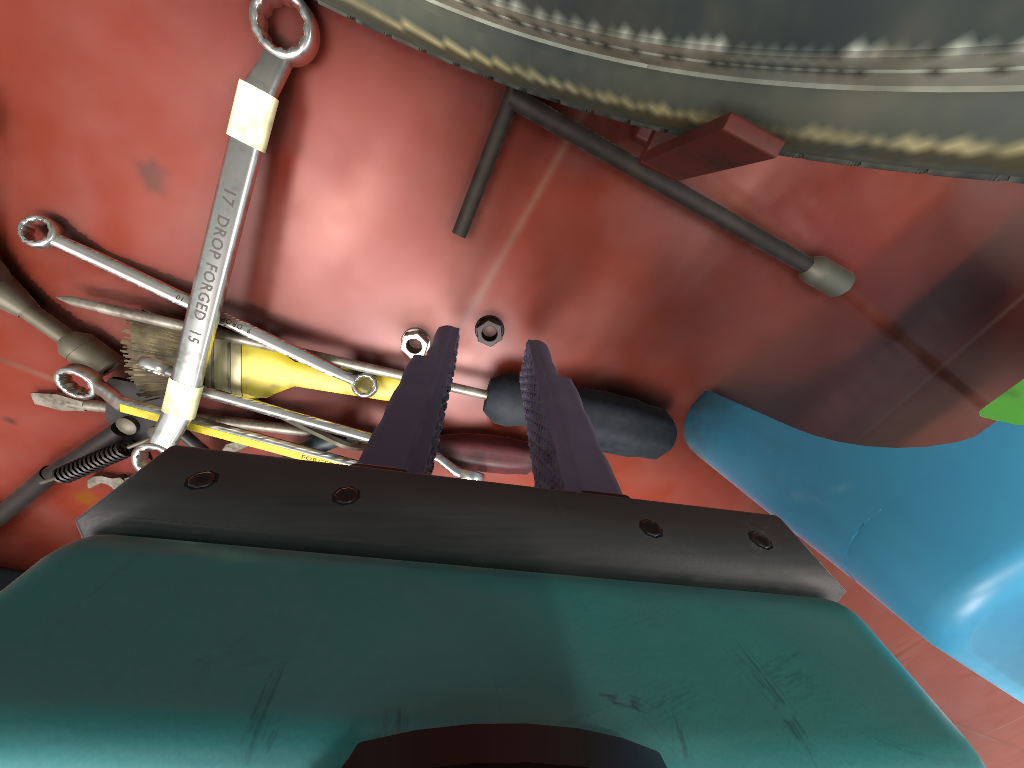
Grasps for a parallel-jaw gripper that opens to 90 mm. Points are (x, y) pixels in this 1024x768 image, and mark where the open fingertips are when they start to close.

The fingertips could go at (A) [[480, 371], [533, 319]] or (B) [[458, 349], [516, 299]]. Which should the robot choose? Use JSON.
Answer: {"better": "B", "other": "slips"}

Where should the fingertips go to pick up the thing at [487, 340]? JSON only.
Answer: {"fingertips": [[458, 328], [519, 329]]}

